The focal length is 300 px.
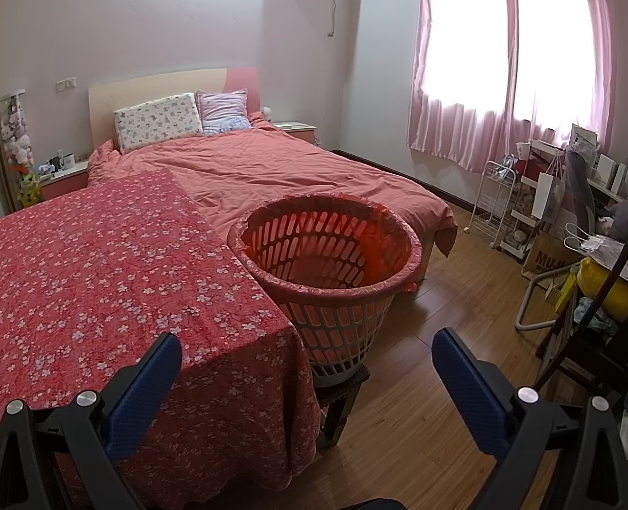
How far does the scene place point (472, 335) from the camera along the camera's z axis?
1.114 metres

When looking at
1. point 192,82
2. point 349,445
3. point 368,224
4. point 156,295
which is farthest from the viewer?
point 192,82

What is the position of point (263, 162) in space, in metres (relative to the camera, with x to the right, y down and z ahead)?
(-0.258, -0.472, 1.488)

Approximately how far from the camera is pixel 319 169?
1.405 m

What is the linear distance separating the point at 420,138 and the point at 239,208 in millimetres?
1942

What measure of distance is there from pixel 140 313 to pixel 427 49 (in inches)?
104.81

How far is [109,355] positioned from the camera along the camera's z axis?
198 mm

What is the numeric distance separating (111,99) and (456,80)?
8.448 ft

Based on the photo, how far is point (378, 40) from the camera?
2.306 meters

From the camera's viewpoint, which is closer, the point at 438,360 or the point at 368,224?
the point at 438,360

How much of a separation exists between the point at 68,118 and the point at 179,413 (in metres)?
2.366

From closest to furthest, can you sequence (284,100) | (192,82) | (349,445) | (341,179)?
1. (349,445)
2. (341,179)
3. (192,82)
4. (284,100)

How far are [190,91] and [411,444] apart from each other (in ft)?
8.187

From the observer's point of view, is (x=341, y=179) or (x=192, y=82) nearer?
(x=341, y=179)

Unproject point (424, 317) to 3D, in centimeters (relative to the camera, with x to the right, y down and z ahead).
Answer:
(47.1, 26.7, 121.0)

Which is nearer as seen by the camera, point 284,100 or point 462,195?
point 462,195

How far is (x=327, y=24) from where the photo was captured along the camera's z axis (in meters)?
2.345

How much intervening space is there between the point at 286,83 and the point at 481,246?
7.079 feet

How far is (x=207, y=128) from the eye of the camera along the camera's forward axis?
198.6 centimetres

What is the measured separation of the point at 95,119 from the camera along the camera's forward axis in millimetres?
1573

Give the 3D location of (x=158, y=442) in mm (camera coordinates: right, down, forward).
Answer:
(-145, 179, 217)

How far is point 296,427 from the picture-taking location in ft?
1.085

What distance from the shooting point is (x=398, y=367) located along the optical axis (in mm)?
987
